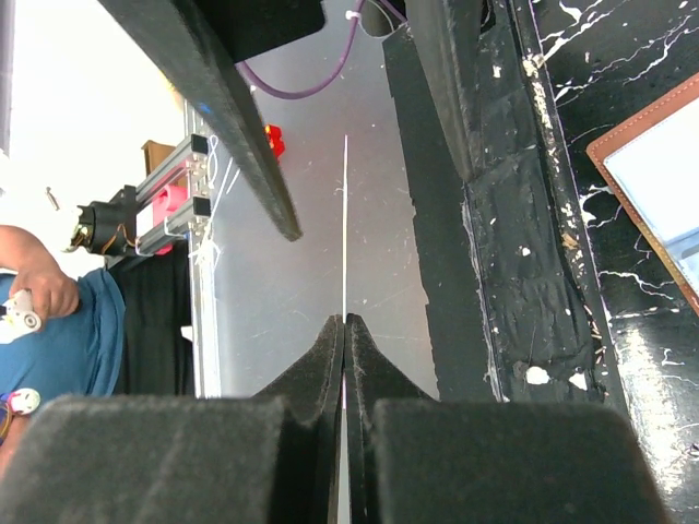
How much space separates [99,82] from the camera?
7.008 feet

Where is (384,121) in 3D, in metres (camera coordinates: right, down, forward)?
(0.035, -0.144, 0.425)

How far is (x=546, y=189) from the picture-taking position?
0.313 metres

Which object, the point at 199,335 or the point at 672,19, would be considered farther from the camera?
the point at 199,335

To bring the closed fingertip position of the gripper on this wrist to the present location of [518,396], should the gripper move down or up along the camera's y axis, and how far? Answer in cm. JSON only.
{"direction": "down", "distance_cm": 7.8}

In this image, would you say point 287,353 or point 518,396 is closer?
point 518,396

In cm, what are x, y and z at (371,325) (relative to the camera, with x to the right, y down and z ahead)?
(2.2, 5.9, 42.3)

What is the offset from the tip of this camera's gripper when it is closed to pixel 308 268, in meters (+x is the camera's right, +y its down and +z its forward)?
(-0.047, -0.018, 0.349)

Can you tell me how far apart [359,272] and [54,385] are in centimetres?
72.7

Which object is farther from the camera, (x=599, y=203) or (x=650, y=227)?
(x=599, y=203)

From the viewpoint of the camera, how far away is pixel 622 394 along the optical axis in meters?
0.270

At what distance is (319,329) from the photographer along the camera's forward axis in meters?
0.480

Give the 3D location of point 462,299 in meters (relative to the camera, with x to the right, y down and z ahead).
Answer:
(0.093, 0.027, 0.353)

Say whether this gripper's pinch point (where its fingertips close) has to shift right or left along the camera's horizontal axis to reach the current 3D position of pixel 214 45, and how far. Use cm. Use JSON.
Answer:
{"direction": "left", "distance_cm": 3.5}

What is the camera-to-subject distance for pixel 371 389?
81 millimetres

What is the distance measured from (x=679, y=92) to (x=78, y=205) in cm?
95.3

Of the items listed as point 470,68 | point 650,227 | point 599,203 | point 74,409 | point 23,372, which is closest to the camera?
point 74,409

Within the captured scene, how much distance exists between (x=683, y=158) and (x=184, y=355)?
951 mm

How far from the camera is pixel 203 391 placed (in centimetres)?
63.6

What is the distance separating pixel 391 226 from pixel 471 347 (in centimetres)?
13.7

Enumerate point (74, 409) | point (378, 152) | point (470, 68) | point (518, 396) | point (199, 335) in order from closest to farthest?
point (74, 409), point (470, 68), point (518, 396), point (378, 152), point (199, 335)

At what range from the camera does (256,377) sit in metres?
0.564

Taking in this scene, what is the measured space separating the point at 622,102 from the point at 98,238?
2.869 ft

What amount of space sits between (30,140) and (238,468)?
242.4 centimetres

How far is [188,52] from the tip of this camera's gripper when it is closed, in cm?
9.4

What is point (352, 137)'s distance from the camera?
458 millimetres

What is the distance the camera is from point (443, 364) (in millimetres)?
362
